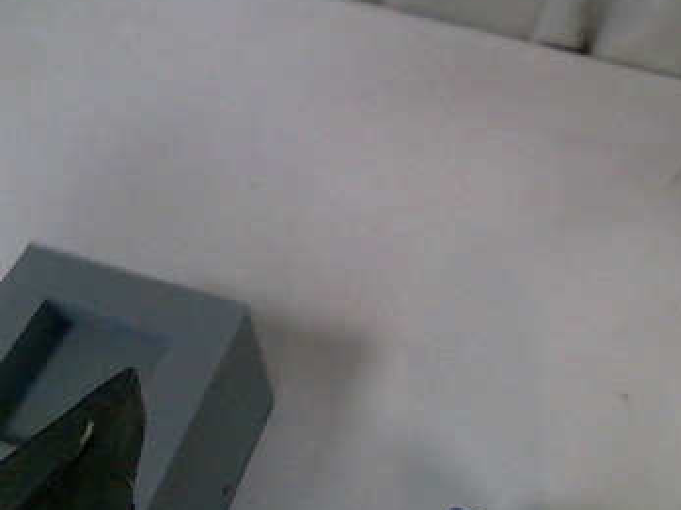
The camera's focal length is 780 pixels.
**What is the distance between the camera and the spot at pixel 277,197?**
Somewhere near 16.7 inches.

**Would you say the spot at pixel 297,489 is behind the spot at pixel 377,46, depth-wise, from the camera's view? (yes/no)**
No

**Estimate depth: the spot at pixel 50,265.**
About 11.5 inches.

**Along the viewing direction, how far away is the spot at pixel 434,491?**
It's 12.7 inches away.

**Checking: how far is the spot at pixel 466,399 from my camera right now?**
Roughly 13.6 inches.

